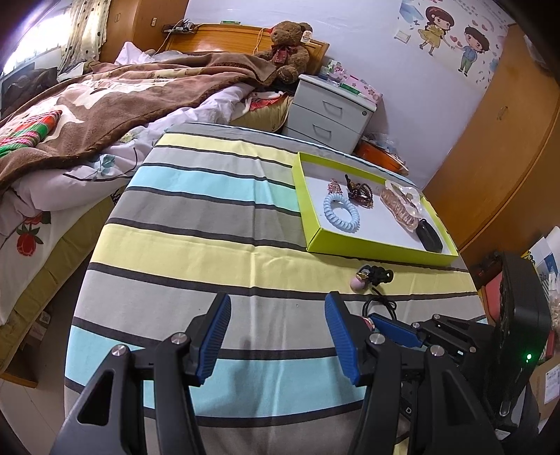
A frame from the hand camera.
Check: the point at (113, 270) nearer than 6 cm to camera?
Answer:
no
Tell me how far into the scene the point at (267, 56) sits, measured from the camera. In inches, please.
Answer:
35.1 in
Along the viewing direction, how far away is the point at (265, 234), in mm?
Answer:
214 mm
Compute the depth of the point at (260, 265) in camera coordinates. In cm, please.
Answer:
19.0 cm
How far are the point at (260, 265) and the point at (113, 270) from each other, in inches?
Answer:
5.2 in
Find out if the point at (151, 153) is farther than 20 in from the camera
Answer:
no
